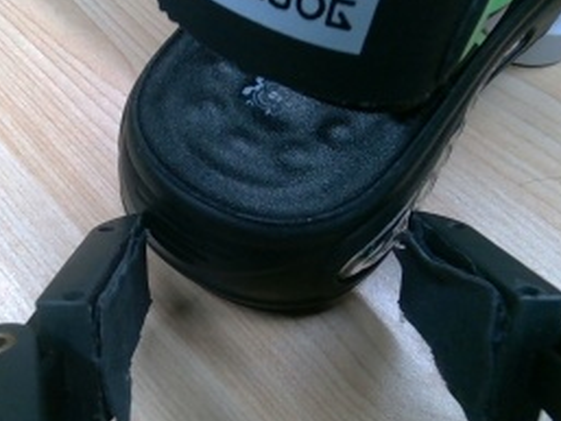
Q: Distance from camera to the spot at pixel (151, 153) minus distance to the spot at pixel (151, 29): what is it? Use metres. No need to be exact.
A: -0.07
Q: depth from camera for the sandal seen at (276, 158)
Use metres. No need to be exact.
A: 0.08
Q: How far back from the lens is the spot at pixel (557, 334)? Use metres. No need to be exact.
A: 0.07
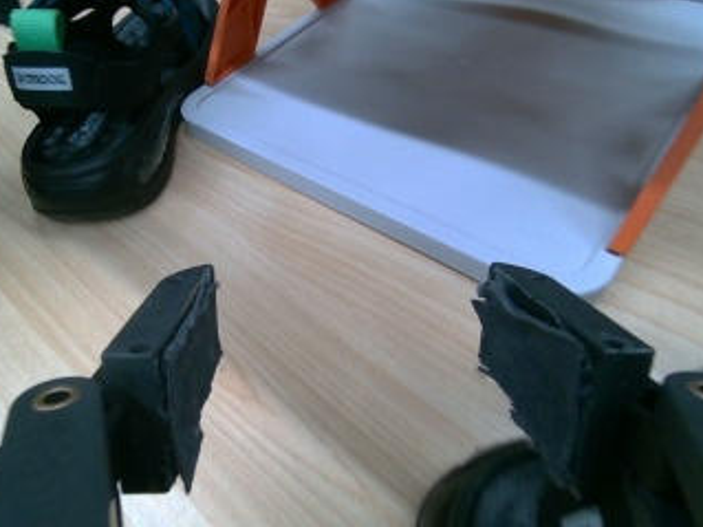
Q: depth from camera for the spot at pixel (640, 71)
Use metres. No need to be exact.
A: 0.27
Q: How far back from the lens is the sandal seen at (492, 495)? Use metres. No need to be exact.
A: 0.13
